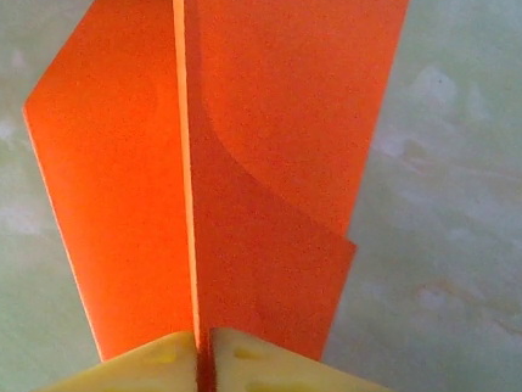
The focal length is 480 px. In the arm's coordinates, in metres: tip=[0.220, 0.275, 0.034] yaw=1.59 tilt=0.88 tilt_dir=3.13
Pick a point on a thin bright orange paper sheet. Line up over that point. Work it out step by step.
Thin bright orange paper sheet: at (285, 57)
Where the gripper would land: (202, 361)
Offset right in the picture ≈ 0.028 m
Offset up in the picture ≈ 0.085 m
Picture right, in the arm's axes = (cos(yaw), sin(yaw)) = (cos(1.59), sin(1.59)) = (-0.019, 1.000)
Picture up, in the arm's axes = (-sin(yaw), cos(yaw)) = (-1.000, -0.019)
Move = offset right × picture right + offset up × picture up = 0.028 × (-0.019, 1.000) + 0.085 × (-1.000, -0.019) = (-0.086, 0.026) m
Target = tip + move = (0.220, 0.275) + (-0.086, 0.026) = (0.134, 0.301) m
Length of the move = √((-0.086)² + 0.026²) = 0.090 m
Already lined up (within 0.02 m)? 0.090 ≥ 0.02, so no
